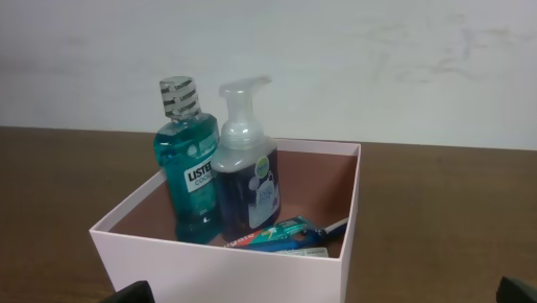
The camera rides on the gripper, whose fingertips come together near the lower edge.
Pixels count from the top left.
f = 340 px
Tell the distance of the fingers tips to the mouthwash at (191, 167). around 268 mm
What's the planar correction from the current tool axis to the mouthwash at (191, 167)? left 124 mm, down 59 mm
